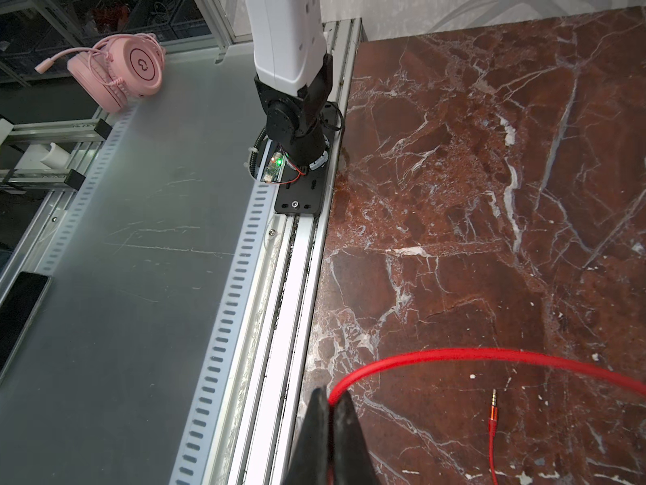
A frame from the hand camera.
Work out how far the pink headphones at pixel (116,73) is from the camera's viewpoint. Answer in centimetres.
About 52.9cm
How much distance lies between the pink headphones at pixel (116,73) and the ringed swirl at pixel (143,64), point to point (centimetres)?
About 5.7cm
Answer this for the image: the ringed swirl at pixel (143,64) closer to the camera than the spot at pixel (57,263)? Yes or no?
No
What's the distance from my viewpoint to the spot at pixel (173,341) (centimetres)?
About 37.2cm
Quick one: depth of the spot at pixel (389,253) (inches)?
About 13.7in
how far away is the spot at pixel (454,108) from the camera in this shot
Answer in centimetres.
About 41.0cm
